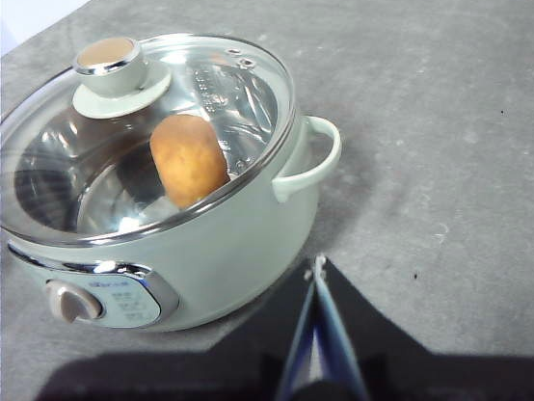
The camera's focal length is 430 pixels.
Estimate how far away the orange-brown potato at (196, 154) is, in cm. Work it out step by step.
Actual span ≈ 5.2 cm
Opposite edges: (157, 169), (219, 146)
Apparent span = √((219 - 157)² + (169 - 146)²) = 66 px
Depth = focal length × actual span / apparent span = 430 × 5.2 / 66 = 33.9 cm
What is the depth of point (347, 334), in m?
0.085
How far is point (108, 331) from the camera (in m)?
0.371
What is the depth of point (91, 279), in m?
0.272
